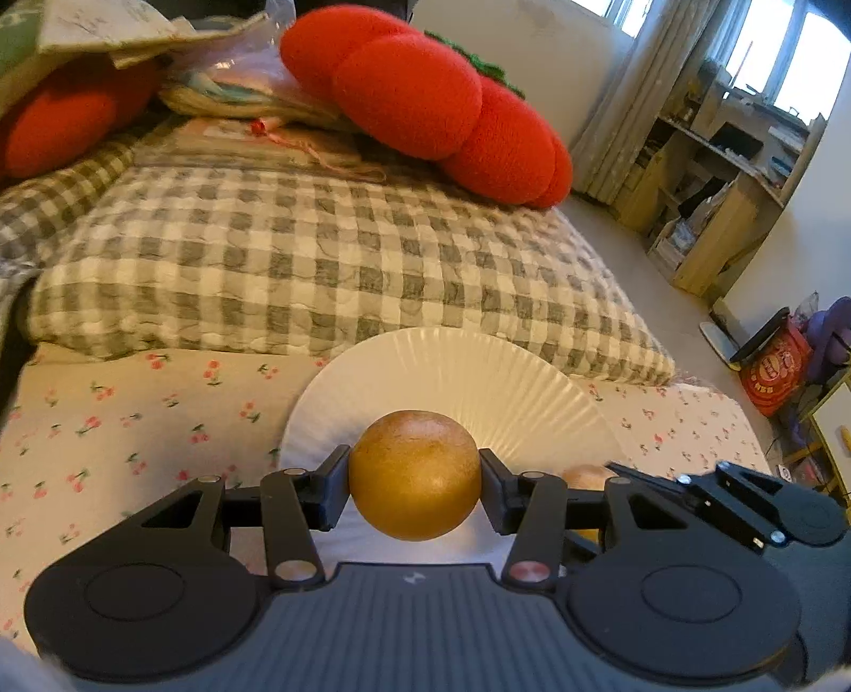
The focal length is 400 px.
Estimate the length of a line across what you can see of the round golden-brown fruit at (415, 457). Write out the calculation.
Real size ≈ 4.6 cm
Edges: (415, 410), (415, 541)
Size in pixels = 541 - 410 = 131 px
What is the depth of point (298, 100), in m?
0.346
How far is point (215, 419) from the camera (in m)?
0.218
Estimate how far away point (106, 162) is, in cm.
29.1
